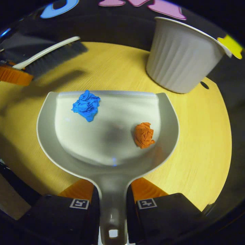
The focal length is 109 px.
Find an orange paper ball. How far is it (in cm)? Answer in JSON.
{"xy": [144, 134], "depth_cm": 15.1}
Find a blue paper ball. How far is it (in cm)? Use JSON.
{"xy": [86, 105], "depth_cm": 16.0}
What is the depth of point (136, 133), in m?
0.16
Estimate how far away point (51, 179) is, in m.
0.16
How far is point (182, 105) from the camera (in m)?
0.24
